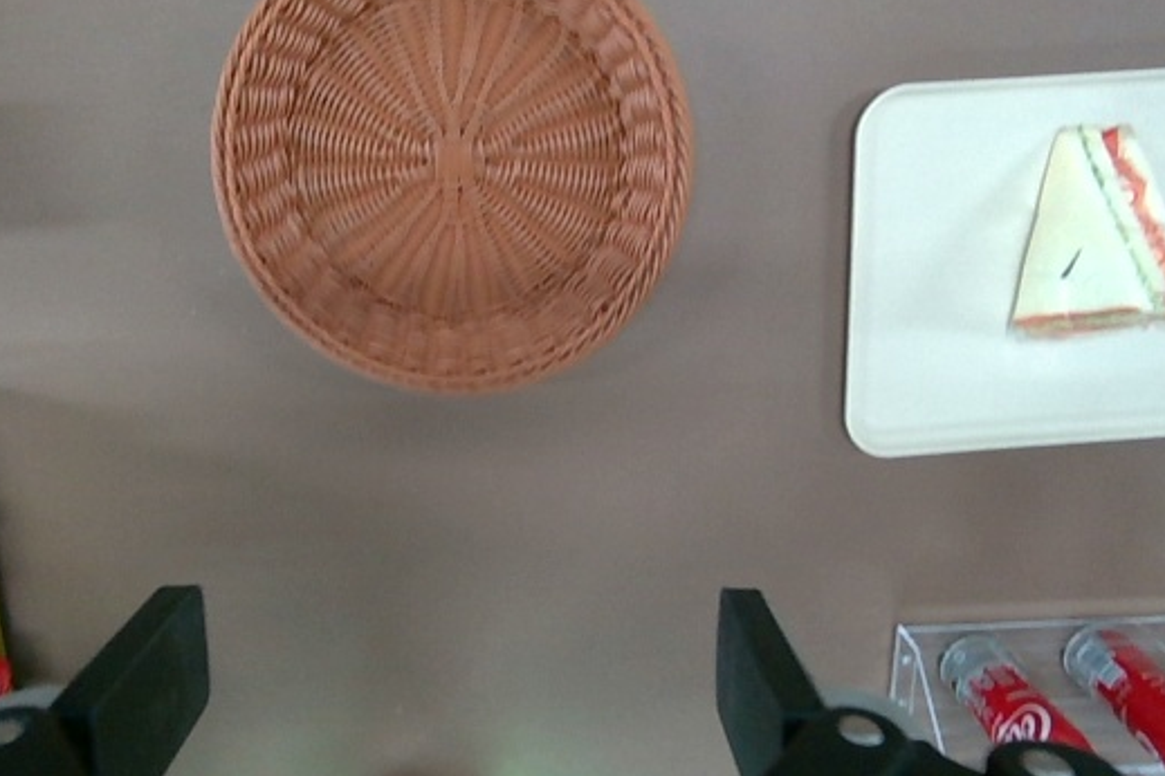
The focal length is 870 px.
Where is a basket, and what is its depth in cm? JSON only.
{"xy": [454, 144], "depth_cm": 57.1}
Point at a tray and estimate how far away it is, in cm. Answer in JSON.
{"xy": [934, 288], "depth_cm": 61.3}
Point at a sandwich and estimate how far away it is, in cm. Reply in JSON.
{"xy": [1101, 232], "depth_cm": 60.4}
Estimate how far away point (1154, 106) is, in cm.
58.3
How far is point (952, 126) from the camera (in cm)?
58.3
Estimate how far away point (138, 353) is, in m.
0.614
